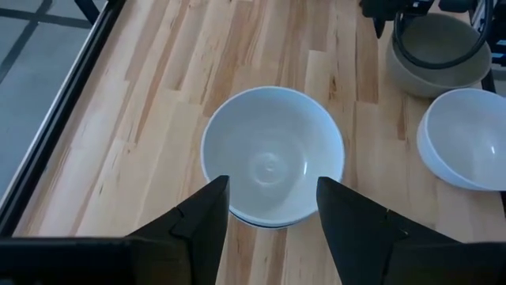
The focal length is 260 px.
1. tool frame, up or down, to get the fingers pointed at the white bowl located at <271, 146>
Down.
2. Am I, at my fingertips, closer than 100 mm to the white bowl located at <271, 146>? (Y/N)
N.
